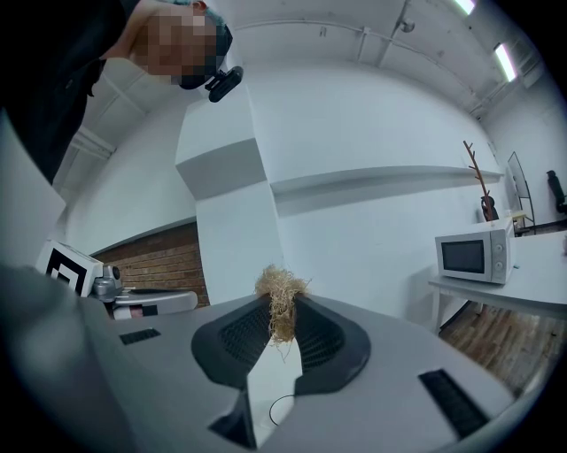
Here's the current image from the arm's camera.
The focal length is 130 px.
**What's the depth of the scrubber at [282, 295] in this frame?**
About 0.096m.

**What's the depth of the spot at pixel [205, 204] in this frame?**
About 0.615m.

**What's the depth of the spot at pixel [360, 295] in this frame?**
About 0.688m.

**What's the depth of the spot at pixel [320, 234] in this frame?**
About 0.744m.

**What's the depth of the spot at pixel [164, 268] in this frame?**
About 0.764m.

**What's the depth of the spot at pixel [387, 124] in this frame?**
About 0.693m.

